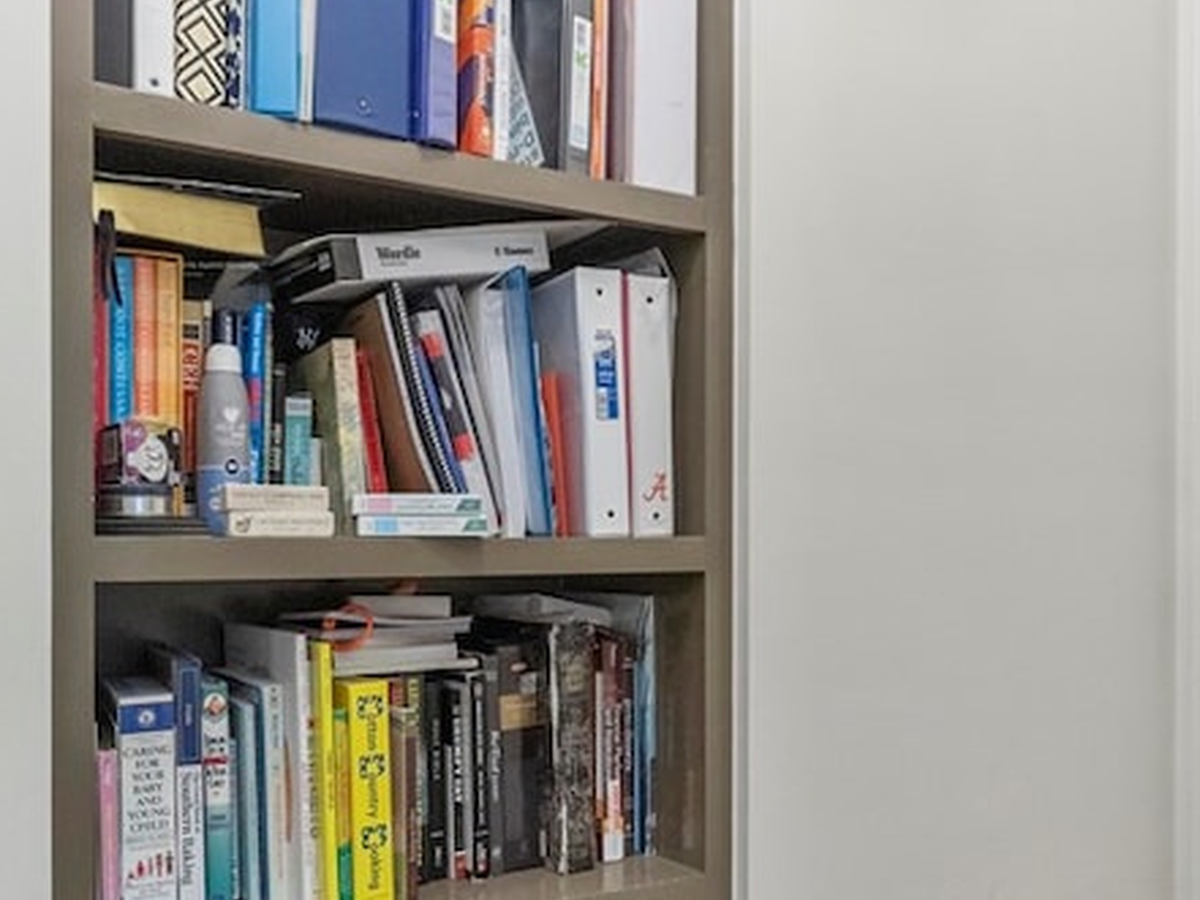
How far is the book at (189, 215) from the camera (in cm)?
111.4
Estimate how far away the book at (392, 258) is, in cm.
122.9
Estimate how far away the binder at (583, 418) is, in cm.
130.1
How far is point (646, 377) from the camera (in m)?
1.33
